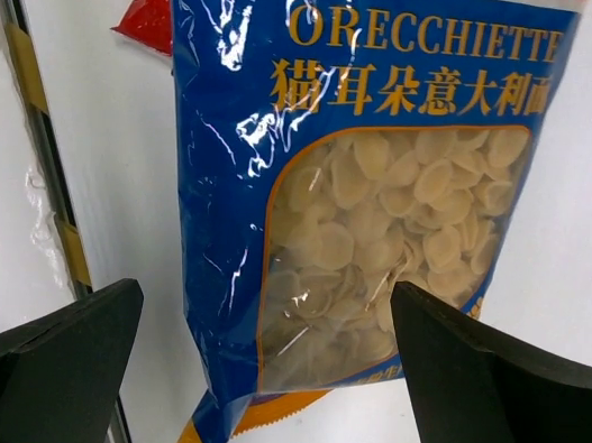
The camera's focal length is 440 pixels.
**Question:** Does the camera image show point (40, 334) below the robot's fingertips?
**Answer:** yes

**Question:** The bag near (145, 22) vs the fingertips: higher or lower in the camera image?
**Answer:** higher

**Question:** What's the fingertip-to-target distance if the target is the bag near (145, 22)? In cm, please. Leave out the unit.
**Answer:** 13.3

